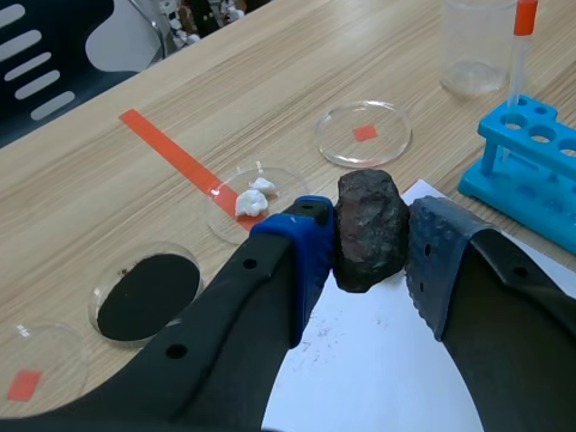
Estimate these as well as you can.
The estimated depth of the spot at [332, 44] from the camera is 22 inches.
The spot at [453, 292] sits 5 inches from the camera.
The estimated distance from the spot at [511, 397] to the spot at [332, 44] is 21 inches.
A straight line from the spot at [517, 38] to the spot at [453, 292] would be 9 inches long.
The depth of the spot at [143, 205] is 17 inches.
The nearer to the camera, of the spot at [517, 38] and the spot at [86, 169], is the spot at [517, 38].
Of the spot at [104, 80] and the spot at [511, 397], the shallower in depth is the spot at [511, 397].
